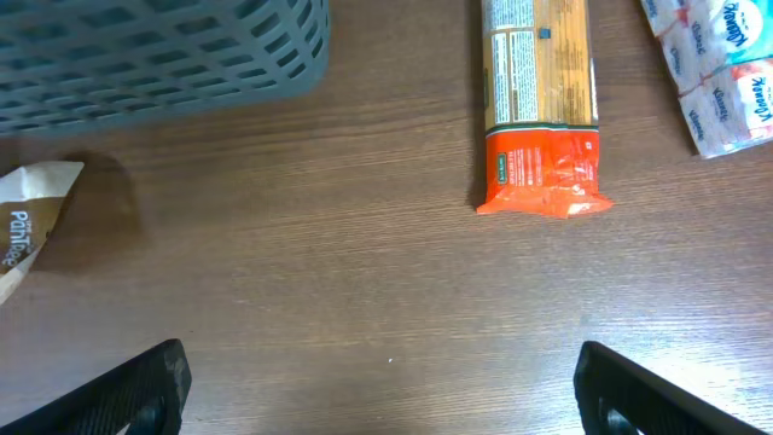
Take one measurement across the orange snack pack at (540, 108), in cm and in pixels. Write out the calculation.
Physical span ≈ 8.6 cm
Edges: (486, 108), (596, 108)
Apparent span = 596 - 486 = 110 px
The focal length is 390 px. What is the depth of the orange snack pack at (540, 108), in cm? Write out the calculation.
Distance from the camera = focal length · physical span / apparent span = 390 · 8.6 / 110 = 30.5 cm
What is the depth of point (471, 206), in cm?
33.2
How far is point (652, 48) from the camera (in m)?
0.33
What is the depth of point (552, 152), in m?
0.29
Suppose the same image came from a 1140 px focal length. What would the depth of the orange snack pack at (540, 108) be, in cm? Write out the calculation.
Distance from the camera = focal length · physical span / apparent span = 1140 · 8.6 / 110 = 89.1 cm
